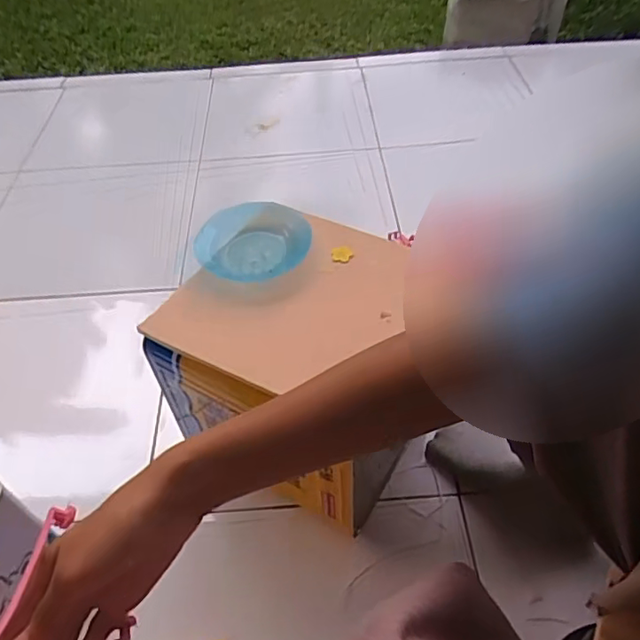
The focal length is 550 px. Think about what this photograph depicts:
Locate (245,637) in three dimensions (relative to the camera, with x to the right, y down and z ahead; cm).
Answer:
(-7.9, 34.0, 59.2)

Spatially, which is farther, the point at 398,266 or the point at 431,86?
the point at 431,86

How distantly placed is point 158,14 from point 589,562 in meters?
2.467

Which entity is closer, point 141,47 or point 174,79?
point 174,79

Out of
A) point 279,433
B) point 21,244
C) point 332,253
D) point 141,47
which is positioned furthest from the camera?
point 141,47

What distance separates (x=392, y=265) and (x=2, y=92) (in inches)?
50.12

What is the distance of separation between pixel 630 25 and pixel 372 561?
74.63 inches

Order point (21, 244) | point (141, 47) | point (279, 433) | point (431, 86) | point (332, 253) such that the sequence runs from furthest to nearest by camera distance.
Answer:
point (141, 47) → point (431, 86) → point (21, 244) → point (332, 253) → point (279, 433)

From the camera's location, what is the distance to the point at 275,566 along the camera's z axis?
61.8 centimetres

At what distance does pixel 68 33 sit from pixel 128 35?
21.5 centimetres

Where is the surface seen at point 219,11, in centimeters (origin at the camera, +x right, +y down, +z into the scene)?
(-43.8, -134.3, 240.2)

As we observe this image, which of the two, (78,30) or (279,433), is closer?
(279,433)

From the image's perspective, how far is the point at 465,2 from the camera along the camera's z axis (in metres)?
1.511

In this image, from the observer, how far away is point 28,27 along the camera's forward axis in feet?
6.585

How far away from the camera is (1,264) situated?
120.2 centimetres

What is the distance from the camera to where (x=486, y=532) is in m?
0.652

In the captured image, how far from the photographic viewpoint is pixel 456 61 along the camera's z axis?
1.414 m

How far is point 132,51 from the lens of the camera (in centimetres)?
201.5

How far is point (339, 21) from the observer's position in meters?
2.090

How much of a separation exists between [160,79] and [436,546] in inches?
48.74

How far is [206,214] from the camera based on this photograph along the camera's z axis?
126.4 cm

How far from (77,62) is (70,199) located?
1.080m

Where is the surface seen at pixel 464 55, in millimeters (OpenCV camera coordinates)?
(376, -686, 1432)
